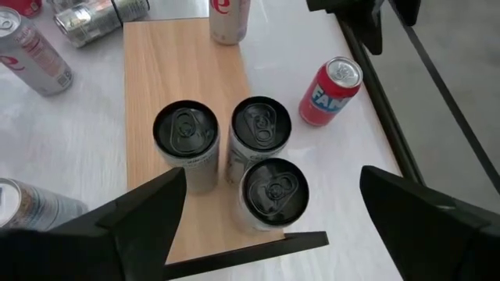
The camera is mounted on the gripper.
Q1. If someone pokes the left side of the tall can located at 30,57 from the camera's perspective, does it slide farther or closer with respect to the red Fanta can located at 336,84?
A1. Closer.

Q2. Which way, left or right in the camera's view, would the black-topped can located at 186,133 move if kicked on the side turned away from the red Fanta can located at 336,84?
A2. Right.

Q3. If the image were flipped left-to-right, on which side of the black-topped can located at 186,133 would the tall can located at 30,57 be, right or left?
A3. Right.

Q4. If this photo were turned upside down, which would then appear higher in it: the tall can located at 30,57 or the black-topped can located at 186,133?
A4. The black-topped can.

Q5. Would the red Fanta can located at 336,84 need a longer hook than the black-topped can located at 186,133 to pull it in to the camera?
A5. Yes.

